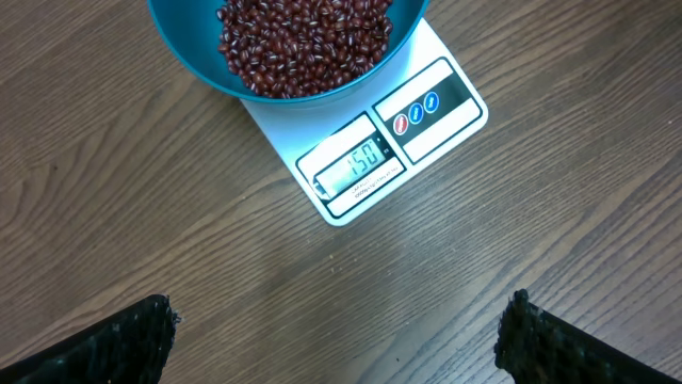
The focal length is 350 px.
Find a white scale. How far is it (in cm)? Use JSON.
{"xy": [356, 143], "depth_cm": 26.6}
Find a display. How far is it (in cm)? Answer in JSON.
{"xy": [354, 165], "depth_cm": 26.7}
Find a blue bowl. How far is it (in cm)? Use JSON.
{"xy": [188, 25], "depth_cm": 22.4}
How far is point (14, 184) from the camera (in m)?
0.305
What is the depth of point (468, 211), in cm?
27.7
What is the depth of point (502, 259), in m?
0.273
